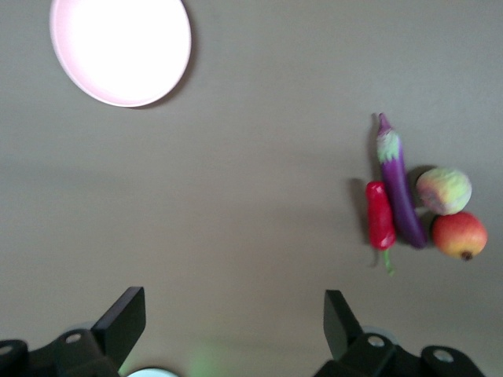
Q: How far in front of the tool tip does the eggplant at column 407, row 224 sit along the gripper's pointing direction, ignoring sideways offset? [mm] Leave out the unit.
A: 347
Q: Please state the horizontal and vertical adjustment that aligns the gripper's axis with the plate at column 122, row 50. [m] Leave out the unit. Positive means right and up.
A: [-0.189, 0.250]
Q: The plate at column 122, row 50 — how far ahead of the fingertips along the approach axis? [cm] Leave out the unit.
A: 31.6
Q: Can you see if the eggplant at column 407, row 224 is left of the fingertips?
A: No.
